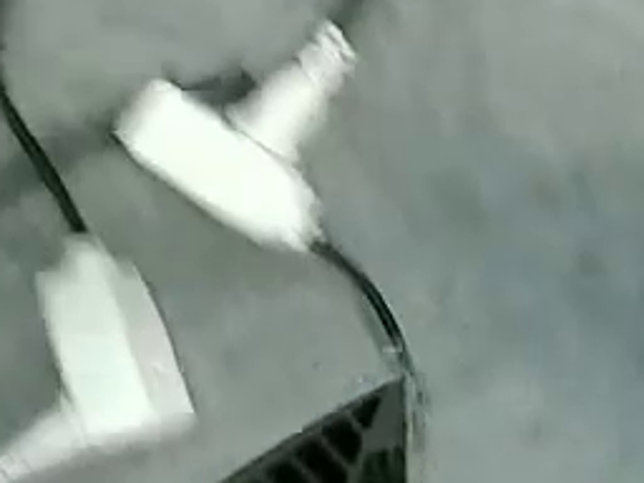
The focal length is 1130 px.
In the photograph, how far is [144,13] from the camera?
1.136ft

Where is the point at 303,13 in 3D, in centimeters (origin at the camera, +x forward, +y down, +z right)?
(32.7, -6.5, -0.5)

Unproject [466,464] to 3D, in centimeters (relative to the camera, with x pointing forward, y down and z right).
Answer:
(30.0, 5.9, 3.8)

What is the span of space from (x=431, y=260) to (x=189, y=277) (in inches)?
2.85

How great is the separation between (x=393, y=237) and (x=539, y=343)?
5.0 centimetres

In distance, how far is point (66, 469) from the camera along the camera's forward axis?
1.129 ft

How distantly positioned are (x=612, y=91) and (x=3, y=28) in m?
0.188

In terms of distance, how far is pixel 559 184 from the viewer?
29.6cm

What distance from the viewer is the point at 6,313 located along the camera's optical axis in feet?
1.164

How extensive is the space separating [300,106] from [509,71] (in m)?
0.057

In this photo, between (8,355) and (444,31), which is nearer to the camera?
(444,31)

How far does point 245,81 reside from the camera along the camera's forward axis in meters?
0.332

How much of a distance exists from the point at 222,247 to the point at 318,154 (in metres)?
0.039

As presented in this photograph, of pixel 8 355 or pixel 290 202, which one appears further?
pixel 8 355

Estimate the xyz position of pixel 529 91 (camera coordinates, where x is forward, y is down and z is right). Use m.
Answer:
(0.301, -0.040, 0.055)

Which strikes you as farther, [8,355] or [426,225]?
[8,355]

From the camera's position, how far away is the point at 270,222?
0.306 m

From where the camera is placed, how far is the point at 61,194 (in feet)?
1.146

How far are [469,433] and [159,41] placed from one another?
0.146 meters

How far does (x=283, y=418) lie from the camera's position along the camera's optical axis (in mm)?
320

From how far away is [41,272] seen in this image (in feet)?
1.152
